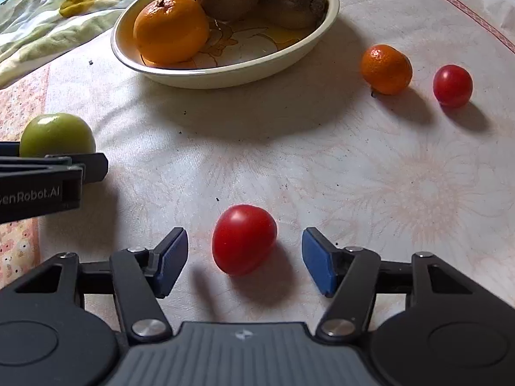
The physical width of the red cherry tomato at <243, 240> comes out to 0.026 meters.
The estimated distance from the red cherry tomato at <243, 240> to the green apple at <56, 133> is 0.134 meters.
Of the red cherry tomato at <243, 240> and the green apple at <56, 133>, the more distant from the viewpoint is the green apple.
